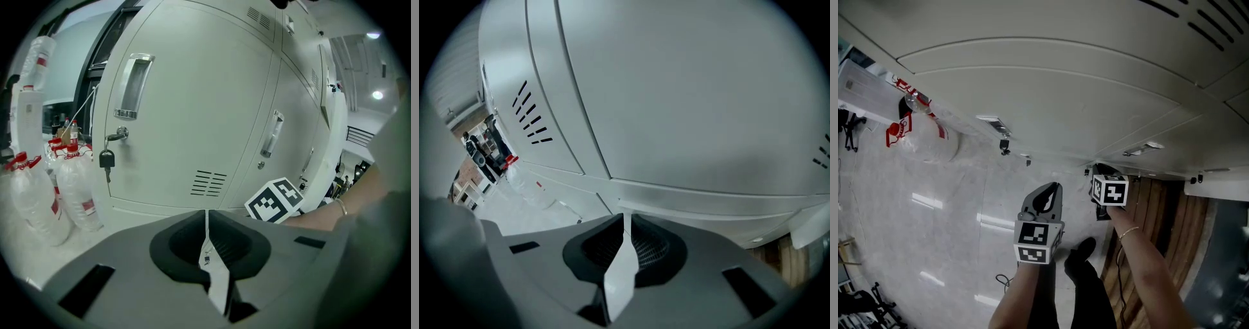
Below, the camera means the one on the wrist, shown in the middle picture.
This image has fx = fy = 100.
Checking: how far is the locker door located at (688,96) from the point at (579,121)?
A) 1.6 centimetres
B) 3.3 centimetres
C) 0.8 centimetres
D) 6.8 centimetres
D
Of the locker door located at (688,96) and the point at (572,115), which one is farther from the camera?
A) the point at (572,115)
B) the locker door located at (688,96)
A
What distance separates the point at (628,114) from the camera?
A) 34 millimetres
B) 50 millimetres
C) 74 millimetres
B
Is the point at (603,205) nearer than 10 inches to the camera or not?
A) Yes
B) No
A
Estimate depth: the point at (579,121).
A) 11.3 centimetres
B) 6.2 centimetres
B
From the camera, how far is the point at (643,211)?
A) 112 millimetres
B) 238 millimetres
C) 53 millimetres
A
